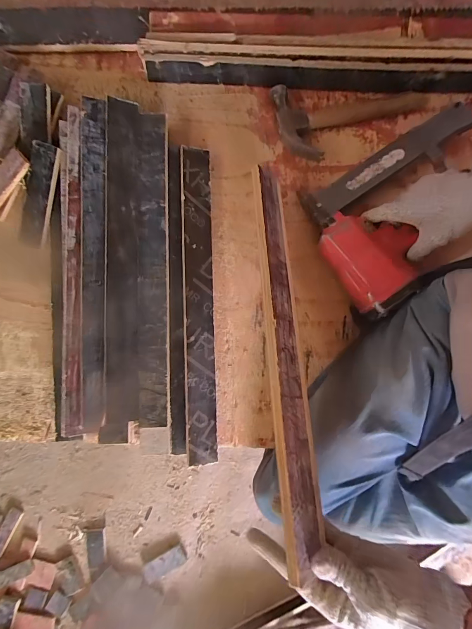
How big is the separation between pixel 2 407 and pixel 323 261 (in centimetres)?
58.6

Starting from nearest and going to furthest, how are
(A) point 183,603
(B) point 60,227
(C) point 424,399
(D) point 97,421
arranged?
(C) point 424,399
(D) point 97,421
(B) point 60,227
(A) point 183,603

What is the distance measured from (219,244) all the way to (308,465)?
356 mm

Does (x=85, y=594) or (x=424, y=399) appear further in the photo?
(x=85, y=594)

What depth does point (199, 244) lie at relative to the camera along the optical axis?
0.503m

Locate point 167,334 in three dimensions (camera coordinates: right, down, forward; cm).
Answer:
(-10.9, 3.2, 49.2)

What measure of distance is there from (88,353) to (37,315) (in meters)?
0.139

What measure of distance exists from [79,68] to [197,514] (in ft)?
4.299

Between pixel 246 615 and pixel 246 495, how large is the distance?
40.1 cm

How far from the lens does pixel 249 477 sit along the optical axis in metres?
1.138

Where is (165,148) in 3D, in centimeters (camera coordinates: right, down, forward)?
(-11.8, -27.7, 51.9)

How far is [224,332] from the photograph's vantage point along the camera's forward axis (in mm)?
518

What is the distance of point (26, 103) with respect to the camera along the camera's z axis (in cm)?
49.7

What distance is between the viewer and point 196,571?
45.53 inches

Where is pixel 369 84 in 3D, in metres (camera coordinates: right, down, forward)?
(0.230, -0.397, 0.536)

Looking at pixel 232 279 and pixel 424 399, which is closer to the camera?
pixel 424 399

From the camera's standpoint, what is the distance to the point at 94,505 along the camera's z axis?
113.7cm

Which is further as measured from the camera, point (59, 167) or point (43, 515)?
point (43, 515)

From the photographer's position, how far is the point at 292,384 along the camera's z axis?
37.1 centimetres

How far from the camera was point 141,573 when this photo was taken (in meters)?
1.103

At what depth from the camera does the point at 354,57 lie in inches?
19.93

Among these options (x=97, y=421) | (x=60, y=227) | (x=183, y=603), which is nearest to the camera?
(x=97, y=421)

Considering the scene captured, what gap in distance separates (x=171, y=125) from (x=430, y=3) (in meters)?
0.516
